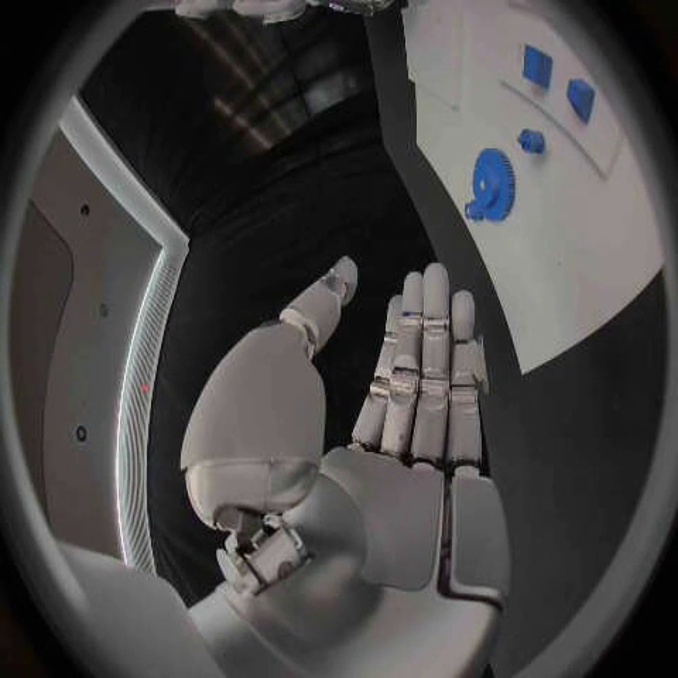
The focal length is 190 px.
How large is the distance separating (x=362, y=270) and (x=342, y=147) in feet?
2.78

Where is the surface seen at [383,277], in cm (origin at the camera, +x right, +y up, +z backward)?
(15.7, 19.2, -71.4)

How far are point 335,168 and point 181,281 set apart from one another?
1.32m

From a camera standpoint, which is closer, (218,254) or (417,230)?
(417,230)

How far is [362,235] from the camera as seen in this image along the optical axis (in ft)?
2.62

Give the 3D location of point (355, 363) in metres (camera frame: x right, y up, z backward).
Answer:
(0.043, -0.063, -0.644)

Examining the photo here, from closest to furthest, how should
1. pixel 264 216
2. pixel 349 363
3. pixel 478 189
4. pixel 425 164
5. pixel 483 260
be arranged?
pixel 478 189, pixel 483 260, pixel 425 164, pixel 349 363, pixel 264 216

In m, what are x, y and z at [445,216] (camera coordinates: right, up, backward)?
(0.172, 0.165, -0.269)

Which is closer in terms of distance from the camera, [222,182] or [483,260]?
[483,260]

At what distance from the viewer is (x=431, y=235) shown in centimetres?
34.7

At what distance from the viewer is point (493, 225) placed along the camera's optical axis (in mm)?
158

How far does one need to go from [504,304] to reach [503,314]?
1.4 centimetres

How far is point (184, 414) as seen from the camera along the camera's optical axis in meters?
0.80

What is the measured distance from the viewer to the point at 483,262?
7.74 inches

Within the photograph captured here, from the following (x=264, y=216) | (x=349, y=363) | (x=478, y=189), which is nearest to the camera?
(x=478, y=189)

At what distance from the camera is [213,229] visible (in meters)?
1.22

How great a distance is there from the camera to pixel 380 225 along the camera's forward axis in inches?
31.07

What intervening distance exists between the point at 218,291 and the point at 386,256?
92.8cm

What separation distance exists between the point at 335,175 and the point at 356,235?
1.473 feet

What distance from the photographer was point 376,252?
0.76m

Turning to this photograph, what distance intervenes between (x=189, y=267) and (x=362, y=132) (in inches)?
57.98

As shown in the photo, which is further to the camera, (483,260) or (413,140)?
(413,140)

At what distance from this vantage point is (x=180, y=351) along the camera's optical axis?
94.4 cm
